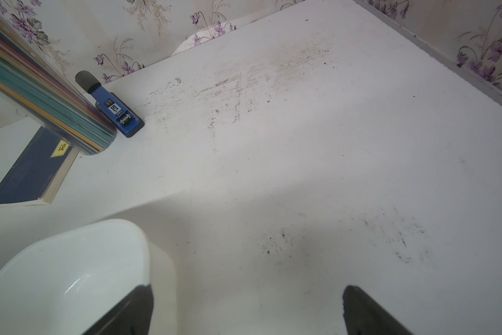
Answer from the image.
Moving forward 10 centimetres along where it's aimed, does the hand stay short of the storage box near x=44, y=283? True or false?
False
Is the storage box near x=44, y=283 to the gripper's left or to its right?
Left
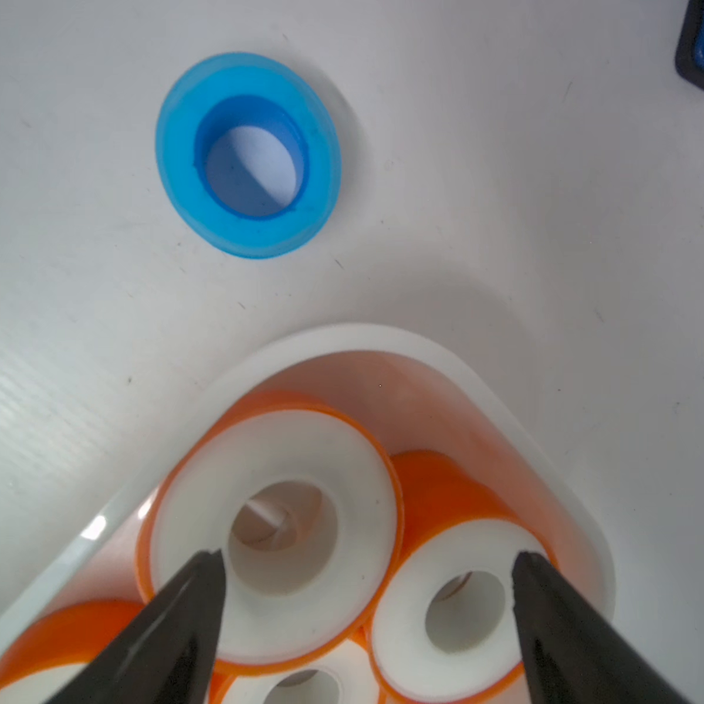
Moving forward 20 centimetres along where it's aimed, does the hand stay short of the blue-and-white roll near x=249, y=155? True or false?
False
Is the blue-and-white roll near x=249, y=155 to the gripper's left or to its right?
Left
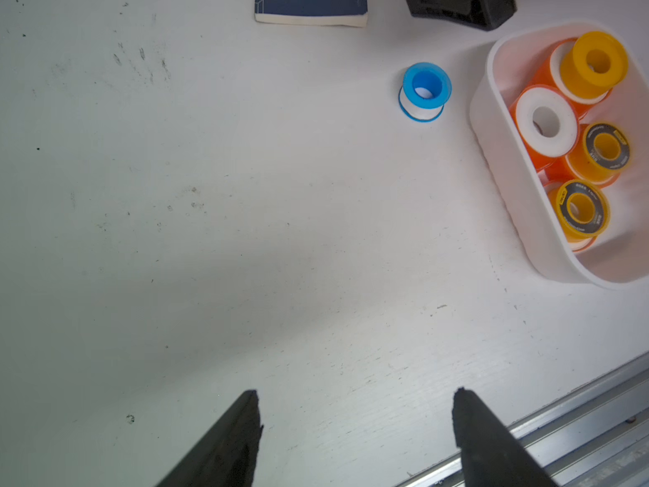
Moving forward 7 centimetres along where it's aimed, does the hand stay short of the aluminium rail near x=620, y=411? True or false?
True
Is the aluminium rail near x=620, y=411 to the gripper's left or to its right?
Right
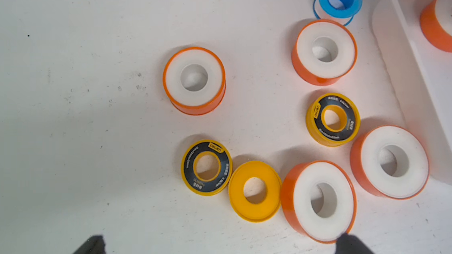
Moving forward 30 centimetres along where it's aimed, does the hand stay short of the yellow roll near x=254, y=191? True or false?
False
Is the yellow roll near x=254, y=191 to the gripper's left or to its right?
Right
